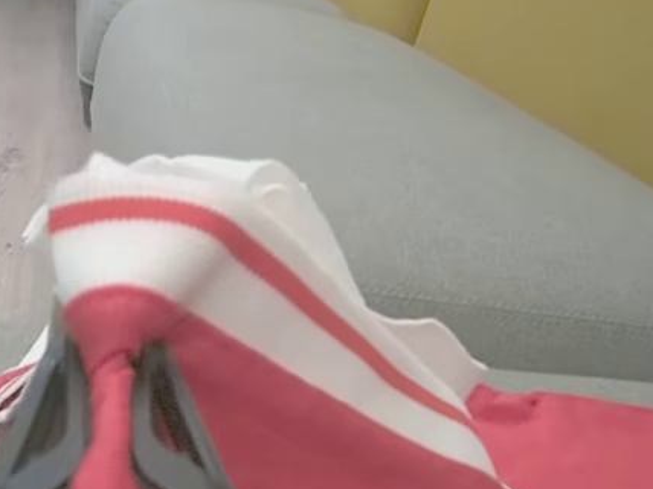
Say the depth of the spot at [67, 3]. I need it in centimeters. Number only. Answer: 284.2
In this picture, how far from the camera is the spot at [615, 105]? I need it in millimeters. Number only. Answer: 1071
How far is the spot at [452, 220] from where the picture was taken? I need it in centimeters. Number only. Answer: 60.7
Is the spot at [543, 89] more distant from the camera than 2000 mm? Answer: no
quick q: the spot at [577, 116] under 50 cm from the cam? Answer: no
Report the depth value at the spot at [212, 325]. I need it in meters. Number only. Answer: 0.105
